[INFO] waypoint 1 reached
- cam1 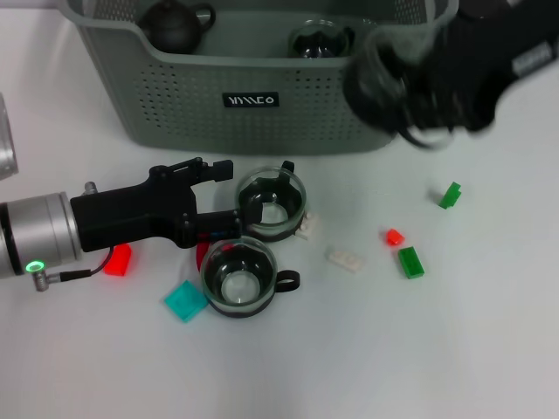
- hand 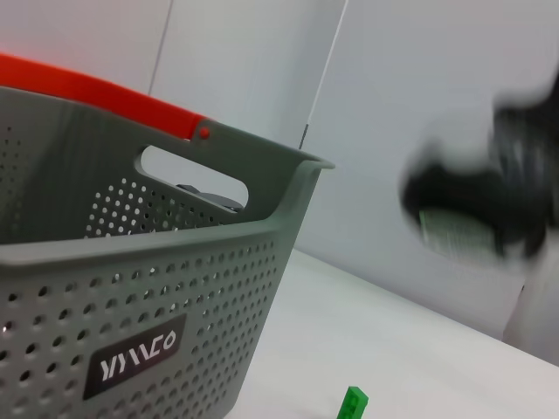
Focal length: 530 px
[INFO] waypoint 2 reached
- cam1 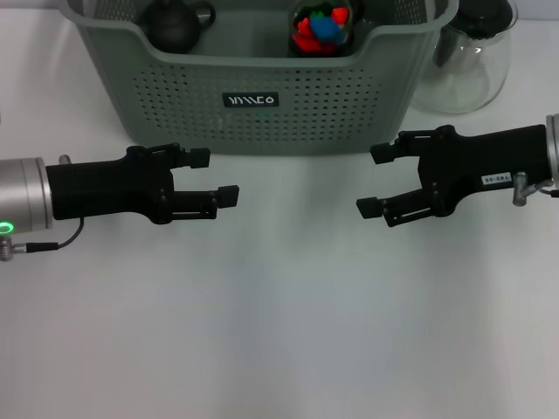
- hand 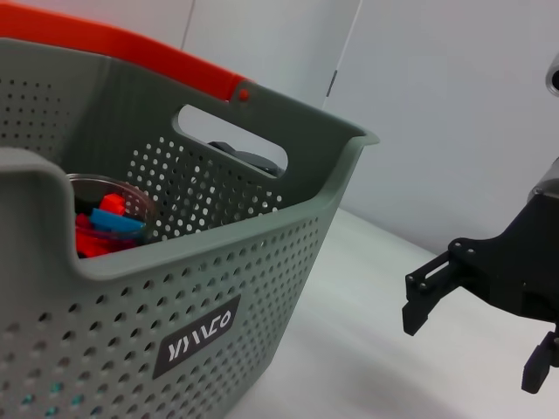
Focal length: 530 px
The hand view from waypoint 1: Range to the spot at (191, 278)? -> 24.2 centimetres
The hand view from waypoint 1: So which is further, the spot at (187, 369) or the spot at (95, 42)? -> The spot at (95, 42)
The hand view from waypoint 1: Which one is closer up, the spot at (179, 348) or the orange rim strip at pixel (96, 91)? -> The spot at (179, 348)
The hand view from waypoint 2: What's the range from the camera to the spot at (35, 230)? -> 13.9 centimetres
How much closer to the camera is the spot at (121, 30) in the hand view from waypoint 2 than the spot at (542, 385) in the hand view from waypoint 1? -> 19.4 centimetres
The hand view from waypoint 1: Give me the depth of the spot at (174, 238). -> 21.2 centimetres
